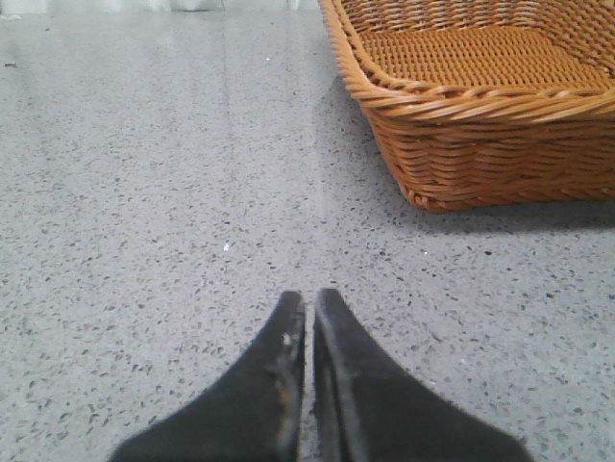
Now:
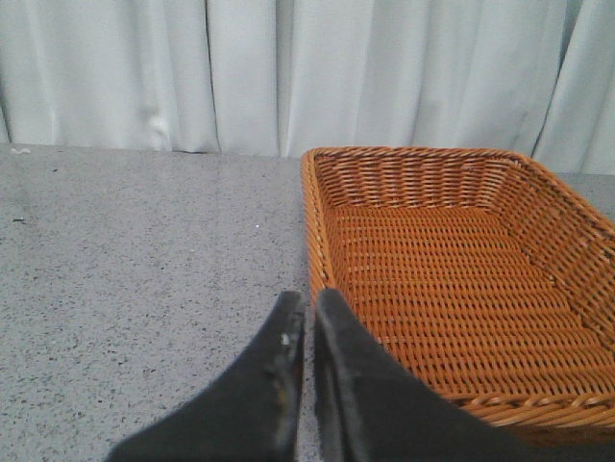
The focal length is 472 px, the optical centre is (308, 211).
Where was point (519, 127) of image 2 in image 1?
out of view
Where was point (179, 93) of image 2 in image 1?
out of view
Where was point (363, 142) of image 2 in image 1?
out of view
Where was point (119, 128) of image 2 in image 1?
out of view
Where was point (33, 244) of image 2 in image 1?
[27, 81]
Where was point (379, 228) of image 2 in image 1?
[405, 47]
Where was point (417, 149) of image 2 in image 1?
out of view
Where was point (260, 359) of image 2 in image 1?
on the gripper
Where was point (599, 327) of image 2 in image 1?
out of view
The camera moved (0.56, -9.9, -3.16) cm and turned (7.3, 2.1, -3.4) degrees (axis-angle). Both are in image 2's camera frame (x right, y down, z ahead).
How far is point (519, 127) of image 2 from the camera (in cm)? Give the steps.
Match in image 1: out of view, so can't triangulate
Depth by eye ≈ 61.6 cm
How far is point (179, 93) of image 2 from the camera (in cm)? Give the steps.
Match in image 1: out of view, so can't triangulate
Depth by eye ≈ 59.8 cm
